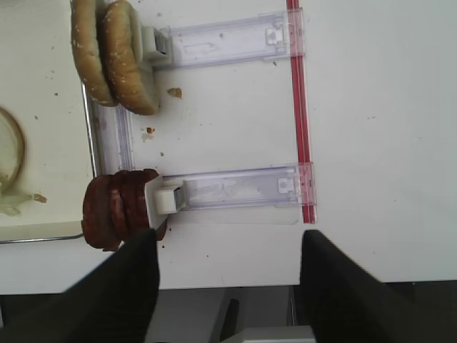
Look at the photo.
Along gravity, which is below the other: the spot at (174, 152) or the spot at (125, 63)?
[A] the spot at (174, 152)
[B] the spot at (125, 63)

A

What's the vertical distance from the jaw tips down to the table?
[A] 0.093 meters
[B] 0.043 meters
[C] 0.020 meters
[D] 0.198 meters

D

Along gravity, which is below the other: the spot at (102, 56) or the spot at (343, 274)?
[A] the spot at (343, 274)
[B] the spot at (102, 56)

B

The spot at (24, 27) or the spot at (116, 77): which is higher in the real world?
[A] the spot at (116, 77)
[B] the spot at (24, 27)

A

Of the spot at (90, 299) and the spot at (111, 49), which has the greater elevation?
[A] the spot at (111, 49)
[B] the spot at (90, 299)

B

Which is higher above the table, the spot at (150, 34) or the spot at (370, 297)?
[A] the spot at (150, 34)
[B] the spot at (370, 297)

B

